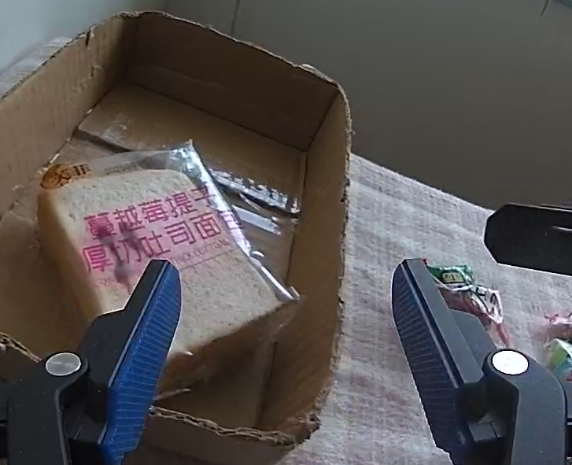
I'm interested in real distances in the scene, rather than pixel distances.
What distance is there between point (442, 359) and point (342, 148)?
20.6cm

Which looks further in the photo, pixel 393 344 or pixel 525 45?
pixel 525 45

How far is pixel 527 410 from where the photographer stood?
0.068 meters

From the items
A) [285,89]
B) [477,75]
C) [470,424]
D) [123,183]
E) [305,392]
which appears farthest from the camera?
[477,75]

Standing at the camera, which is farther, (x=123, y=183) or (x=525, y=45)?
(x=525, y=45)

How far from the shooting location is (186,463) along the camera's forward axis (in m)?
0.184

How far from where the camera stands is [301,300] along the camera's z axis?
0.769 feet

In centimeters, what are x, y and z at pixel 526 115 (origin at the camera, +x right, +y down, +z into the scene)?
(42.2, -19.1, 75.3)

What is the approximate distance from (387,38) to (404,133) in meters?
0.176

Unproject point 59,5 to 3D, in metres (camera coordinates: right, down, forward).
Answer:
(-0.202, -0.191, 0.358)

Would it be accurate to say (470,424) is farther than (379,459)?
No

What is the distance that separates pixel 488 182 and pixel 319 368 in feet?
2.564

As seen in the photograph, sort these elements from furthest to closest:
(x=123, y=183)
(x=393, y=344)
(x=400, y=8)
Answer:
(x=400, y=8)
(x=393, y=344)
(x=123, y=183)

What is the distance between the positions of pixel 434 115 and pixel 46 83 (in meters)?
0.677

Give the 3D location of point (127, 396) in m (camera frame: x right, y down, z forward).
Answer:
(-0.028, 0.031, 0.082)

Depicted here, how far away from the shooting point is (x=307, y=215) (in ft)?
0.972

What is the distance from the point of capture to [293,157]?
1.159 feet

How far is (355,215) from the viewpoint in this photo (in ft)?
1.116

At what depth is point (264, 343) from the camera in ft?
0.769

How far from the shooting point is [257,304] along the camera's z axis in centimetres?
20.3

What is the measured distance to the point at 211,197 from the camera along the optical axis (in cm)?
22.6

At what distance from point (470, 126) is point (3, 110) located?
75.0 cm

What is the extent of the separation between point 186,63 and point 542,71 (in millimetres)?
638
